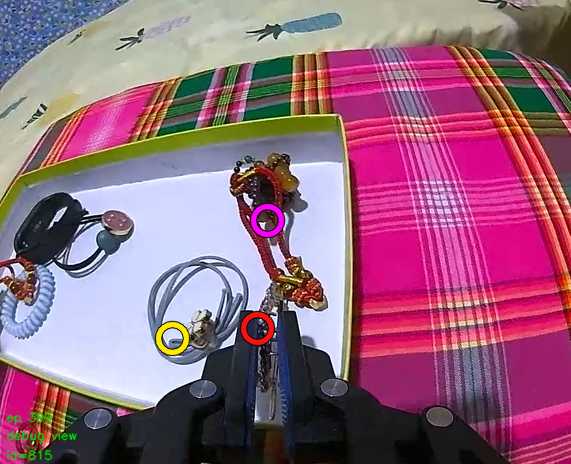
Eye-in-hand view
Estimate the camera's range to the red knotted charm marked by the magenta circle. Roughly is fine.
169 mm
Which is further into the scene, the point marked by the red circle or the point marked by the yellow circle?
the point marked by the yellow circle
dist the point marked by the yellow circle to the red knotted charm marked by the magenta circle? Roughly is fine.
75 mm
